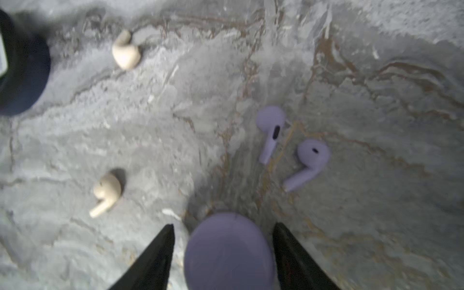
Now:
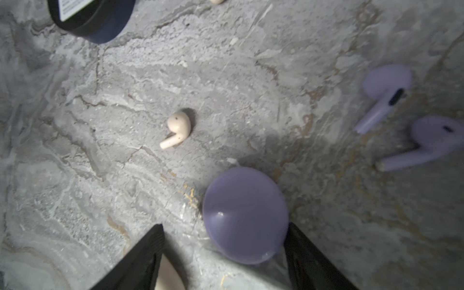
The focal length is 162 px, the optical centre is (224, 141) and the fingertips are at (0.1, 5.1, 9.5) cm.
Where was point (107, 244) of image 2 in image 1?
out of view
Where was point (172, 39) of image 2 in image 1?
[92, 103]
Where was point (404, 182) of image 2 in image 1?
[305, 196]
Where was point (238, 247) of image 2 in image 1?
out of view
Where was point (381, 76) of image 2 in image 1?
[264, 116]
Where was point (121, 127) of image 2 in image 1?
[45, 202]
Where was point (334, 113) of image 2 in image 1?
[243, 149]
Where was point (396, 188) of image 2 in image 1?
[301, 202]
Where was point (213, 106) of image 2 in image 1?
[141, 161]
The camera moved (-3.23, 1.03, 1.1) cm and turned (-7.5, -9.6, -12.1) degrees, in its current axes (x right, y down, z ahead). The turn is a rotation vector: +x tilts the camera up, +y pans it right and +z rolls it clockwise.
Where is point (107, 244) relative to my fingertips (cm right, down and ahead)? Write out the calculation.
Same point in image 1: out of view, so can't triangulate
Depth ~ 14.5 cm
Right of the camera ~ -10.5 cm
Down from the camera ~ 8.6 cm
From the fingertips = (right, down, depth) - fingertips = (-10.5, 8.6, 14.5) - (0.1, 5.1, 9.5) = (-10.6, 3.5, 5.0) cm
Between the fingers? no
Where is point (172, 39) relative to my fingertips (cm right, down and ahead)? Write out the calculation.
Same point in image 1: (92, 103)
Lens distortion: small
Corrected for the turn = (92, 103) rotated by (7.5, 9.6, 12.1) degrees = (139, 62)
Parallax in x = 139 - 172 = -33 px
Pixels from centre = 139 - 224 = -85 px
Depth = (focal length * move right - pixels from centre * move ahead) / parallax = (162 * (-3.23) - (-85) * 1.1) / (-33) = (-523.26 - (-93.5)) / (-33) = -429.76 / (-33) = 13.0 cm
Right of the camera ~ -4.2 cm
Down from the camera ~ -7.7 cm
From the fingertips = (right, down, depth) - fingertips = (-4.2, -7.7, 13.0) - (0.1, 5.1, 9.5) = (-4.3, -12.8, 3.5) cm
Between the fingers? no
